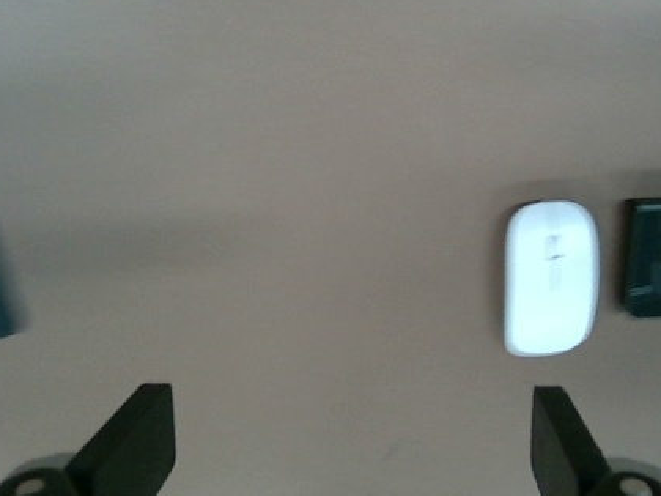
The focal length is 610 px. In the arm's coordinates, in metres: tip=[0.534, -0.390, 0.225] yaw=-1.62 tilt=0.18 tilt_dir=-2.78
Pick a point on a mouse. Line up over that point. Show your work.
Mouse: pixel (551, 244)
Where the gripper would land: (346, 191)
Error right in the image ≈ 0.129 m
Error up in the image ≈ -0.035 m
Image right, in the arm's axes = (cos(yaw), sin(yaw)) = (cos(-1.62), sin(-1.62)) = (-0.049, -0.999)
Image up, in the arm's axes = (-sin(yaw), cos(yaw)) = (0.999, -0.049)
Move = error right · image right + error up · image up = 0.129 · (-0.049, -0.999) + (-0.035) · (0.999, -0.049) = (-0.041, -0.127) m
Target = tip + move = (0.534, -0.390) + (-0.041, -0.127) = (0.493, -0.517) m
Distance to move = √((-0.041)² + (-0.127)²) = 0.133 m
Lined up before moving (within 0.02 m)? 0.133 ≥ 0.02, so no
